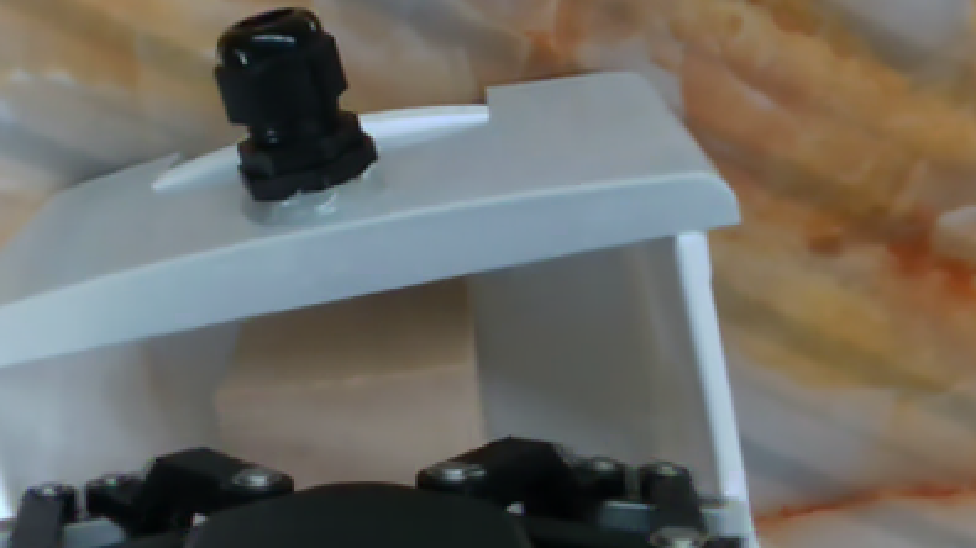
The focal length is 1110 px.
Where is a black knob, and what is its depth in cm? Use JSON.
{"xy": [307, 151], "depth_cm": 21.9}
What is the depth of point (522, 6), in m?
0.29
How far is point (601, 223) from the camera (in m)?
0.21
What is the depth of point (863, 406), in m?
0.32
